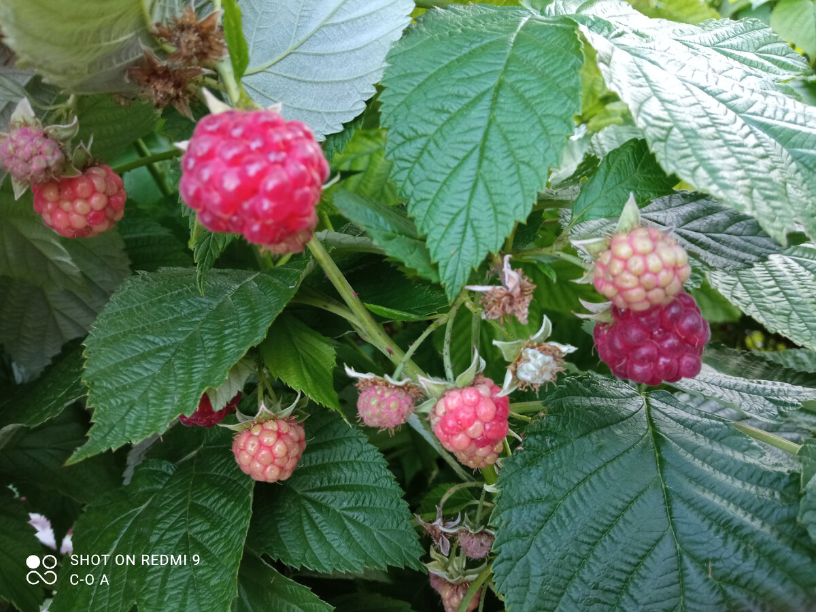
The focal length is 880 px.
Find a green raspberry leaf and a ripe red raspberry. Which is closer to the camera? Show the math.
Green raspberry leaf: at (478, 125), depth ≈ 16.8 cm
Ripe red raspberry: at (254, 177), depth ≈ 14.0 cm
Compare the depths: 14.0 < 16.8
Closer to the camera: ripe red raspberry
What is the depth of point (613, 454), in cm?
19.5
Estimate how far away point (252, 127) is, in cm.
14.3
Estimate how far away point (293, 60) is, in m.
0.19
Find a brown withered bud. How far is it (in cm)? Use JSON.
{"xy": [166, 82], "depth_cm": 17.2}
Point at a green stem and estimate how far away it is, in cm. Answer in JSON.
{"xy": [360, 310], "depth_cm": 18.5}
